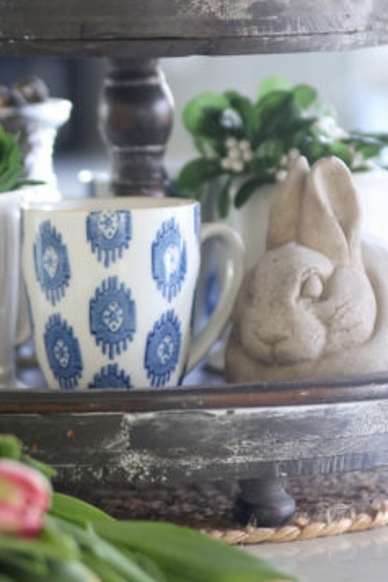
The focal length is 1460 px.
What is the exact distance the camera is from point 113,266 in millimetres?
831

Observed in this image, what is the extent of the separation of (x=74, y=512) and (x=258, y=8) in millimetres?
314

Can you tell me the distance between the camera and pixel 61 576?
583 millimetres

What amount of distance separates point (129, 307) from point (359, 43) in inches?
8.2

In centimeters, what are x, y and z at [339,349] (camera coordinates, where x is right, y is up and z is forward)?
(9, -3, 87)

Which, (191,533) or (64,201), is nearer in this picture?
(191,533)

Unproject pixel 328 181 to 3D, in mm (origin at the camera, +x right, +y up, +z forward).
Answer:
(82, 67, 893)

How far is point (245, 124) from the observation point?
3.33 ft

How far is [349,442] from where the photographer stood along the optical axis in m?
0.82

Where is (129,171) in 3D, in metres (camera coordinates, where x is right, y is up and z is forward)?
(-0.04, 0.08, 1.01)

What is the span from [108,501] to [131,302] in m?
0.12

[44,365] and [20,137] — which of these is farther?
[20,137]

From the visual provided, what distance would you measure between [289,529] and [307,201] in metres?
0.20

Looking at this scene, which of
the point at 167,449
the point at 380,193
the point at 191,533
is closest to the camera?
the point at 191,533

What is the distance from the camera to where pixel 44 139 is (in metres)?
1.06

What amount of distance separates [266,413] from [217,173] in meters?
0.26

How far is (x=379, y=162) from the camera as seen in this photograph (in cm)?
101

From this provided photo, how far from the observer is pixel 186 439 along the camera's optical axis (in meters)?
0.80

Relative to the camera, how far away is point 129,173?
3.31 ft

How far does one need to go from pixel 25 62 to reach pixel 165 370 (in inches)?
98.9

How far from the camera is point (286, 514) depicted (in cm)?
83

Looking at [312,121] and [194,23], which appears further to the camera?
[312,121]

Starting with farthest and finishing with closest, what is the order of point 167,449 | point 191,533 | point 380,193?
point 380,193 → point 167,449 → point 191,533
